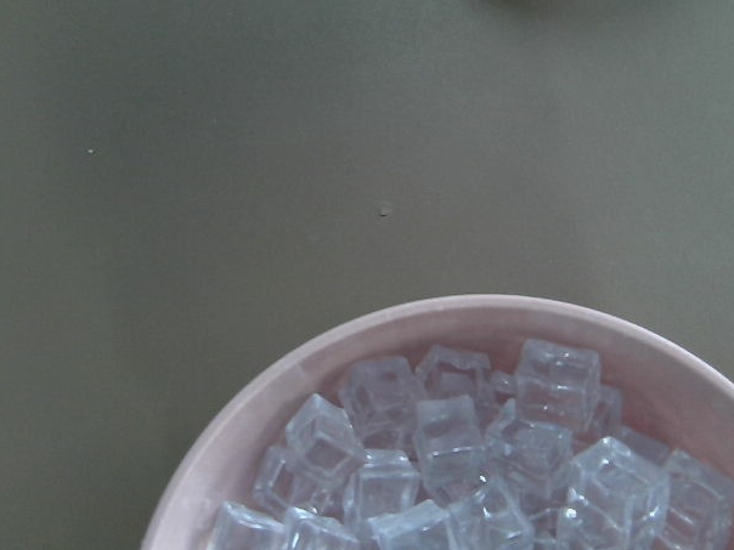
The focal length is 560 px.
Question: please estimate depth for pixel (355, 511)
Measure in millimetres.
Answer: roughly 194 mm

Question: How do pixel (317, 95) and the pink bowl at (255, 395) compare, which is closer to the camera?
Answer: the pink bowl at (255, 395)

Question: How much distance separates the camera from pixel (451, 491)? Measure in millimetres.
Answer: roughly 194 mm

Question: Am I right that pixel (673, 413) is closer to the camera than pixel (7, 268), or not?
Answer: yes

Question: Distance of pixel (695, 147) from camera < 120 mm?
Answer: no

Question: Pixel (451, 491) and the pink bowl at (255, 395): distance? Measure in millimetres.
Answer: roughly 82 mm

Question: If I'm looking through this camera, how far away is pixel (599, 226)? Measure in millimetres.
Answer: roughly 252 mm

